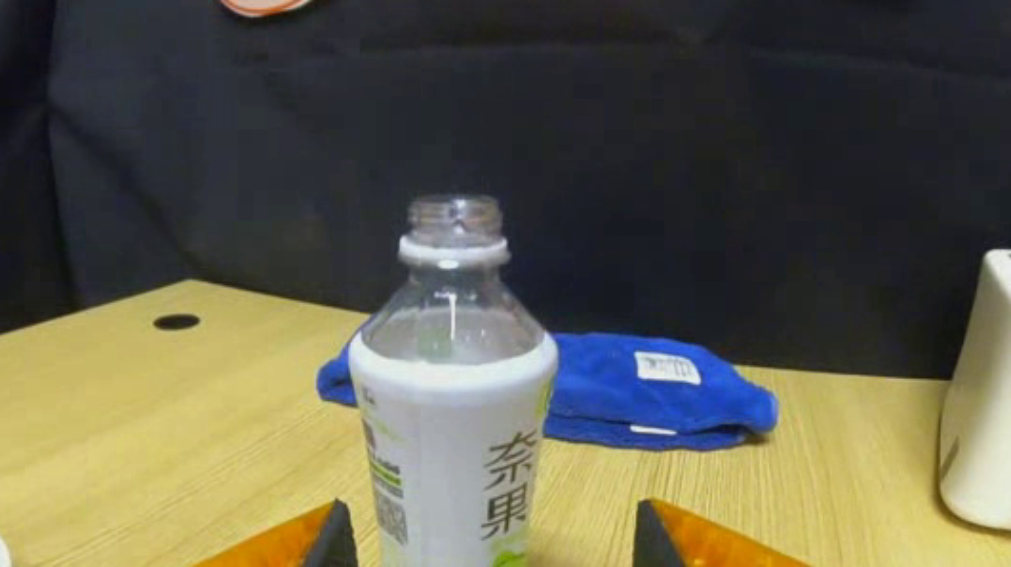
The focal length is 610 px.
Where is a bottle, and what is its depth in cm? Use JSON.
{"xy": [452, 356], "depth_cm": 14.5}
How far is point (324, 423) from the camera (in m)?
0.413
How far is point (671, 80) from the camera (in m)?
0.446
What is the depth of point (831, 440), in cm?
36.8
